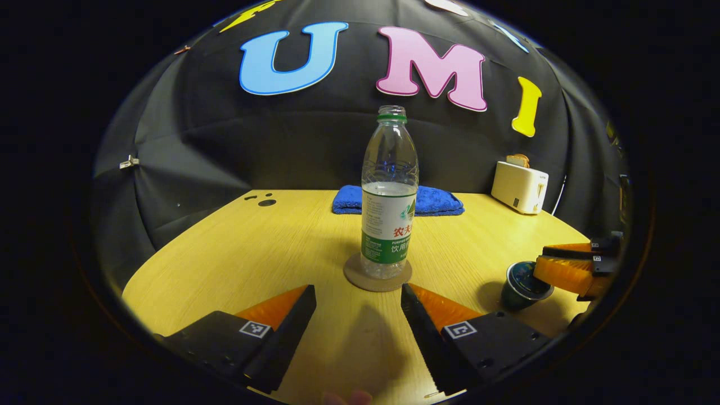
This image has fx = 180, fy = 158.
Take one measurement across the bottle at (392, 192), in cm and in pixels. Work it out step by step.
Real span ≈ 5.4 cm
Edge pixels: (363, 191), (416, 193)
Apparent span = sqrt((416 - 363)^2 + (193 - 191)^2) = 53 px
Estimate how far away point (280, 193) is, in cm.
54.1
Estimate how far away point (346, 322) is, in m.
0.153
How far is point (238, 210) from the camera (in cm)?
41.2
